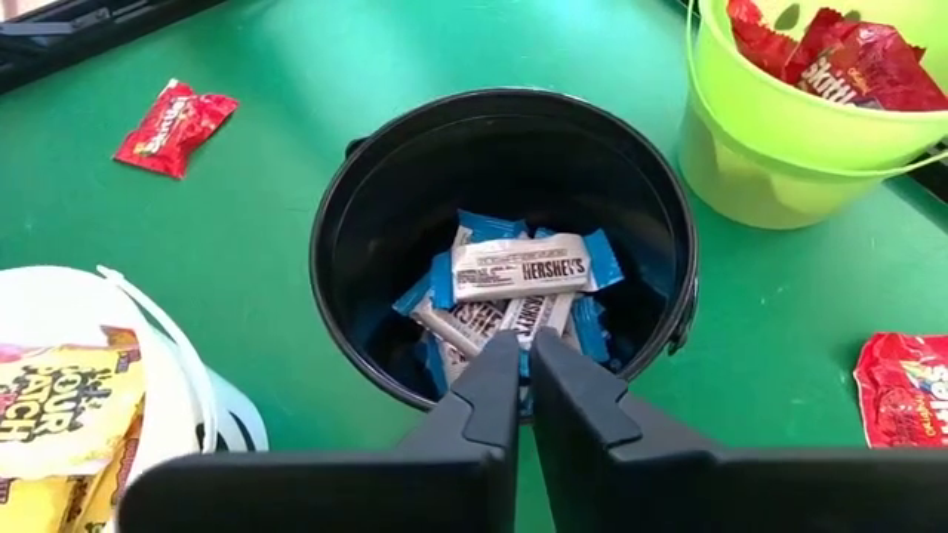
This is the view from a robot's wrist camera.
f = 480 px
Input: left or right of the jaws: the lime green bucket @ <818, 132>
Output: right
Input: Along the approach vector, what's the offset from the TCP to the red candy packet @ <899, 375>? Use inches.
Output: 4.7 in
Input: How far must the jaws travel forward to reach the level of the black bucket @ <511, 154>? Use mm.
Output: 152 mm
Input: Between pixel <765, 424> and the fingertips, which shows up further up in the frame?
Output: the fingertips
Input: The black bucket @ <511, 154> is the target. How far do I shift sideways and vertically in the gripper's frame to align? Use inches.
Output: 0.1 in to the right, 1.0 in up
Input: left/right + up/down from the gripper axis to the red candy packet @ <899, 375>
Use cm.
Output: 20.9 cm to the right, 8.5 cm down
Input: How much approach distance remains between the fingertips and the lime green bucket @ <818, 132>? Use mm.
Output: 120 mm
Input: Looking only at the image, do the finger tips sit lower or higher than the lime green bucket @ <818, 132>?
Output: lower
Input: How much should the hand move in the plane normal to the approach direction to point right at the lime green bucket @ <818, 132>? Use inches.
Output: 5.3 in to the right, 1.5 in up
